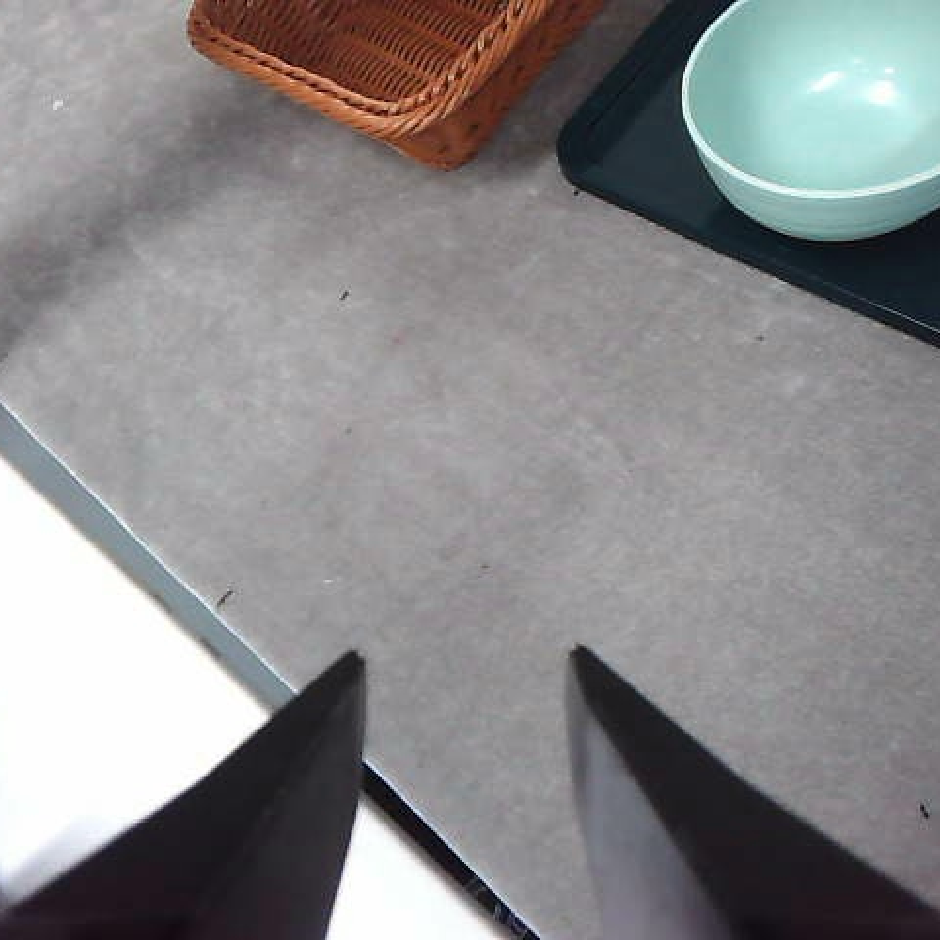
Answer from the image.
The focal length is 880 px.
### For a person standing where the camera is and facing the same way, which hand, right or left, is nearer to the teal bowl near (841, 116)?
Right

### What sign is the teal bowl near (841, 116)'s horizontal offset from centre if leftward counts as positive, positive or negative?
Negative

